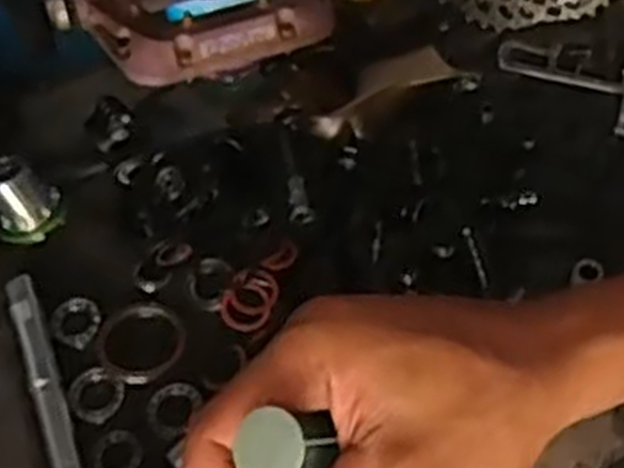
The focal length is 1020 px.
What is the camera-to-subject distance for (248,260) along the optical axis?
651mm

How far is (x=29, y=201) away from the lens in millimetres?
660

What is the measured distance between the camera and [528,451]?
0.322 metres

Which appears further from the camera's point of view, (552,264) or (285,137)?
(285,137)

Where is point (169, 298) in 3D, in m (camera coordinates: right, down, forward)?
(-0.084, 0.037, 0.651)

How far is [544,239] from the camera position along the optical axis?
24.86 inches

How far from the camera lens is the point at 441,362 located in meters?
0.315

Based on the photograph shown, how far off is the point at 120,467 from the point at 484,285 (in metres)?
0.227

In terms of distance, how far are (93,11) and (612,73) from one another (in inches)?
16.58

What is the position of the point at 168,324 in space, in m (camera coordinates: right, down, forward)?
(-0.083, 0.053, 0.639)

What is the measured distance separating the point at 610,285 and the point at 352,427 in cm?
10.4

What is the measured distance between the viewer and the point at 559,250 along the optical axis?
2.062ft

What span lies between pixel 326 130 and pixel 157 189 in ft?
0.373

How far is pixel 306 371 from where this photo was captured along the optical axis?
0.320 m

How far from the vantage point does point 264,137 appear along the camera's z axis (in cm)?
70.0

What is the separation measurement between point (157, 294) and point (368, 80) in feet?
0.619

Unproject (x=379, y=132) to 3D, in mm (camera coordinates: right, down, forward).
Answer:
(46, -67, 676)

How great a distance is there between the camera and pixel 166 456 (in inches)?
23.52

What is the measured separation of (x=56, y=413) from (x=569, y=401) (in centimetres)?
36.6
